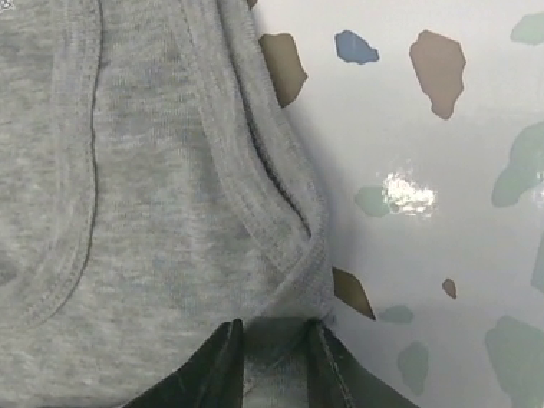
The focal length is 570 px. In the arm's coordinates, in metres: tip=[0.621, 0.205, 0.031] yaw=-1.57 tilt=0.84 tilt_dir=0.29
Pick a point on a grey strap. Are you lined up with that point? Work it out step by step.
Grey strap: at (280, 259)
Where the gripper would land, going straight down: (278, 332)
Error right in the image ≈ 0.000 m
Error up in the image ≈ 0.020 m
Image right, in the arm's axes = (cos(yaw), sin(yaw)) = (cos(-1.57), sin(-1.57)) = (0.001, -1.000)
Image up, in the arm's axes = (-sin(yaw), cos(yaw)) = (1.000, 0.001)
Move = error right · image right + error up · image up = 0.000 · (0.001, -1.000) + 0.020 · (1.000, 0.001) = (0.020, 0.000) m
New position = tip + move = (0.621, 0.205) + (0.020, 0.000) = (0.641, 0.205) m
Length of the move = √(0.020² + 0.000²) = 0.02000 m
Lined up (within 0.02 m)? 0.02000 ≥ 0.02, so no
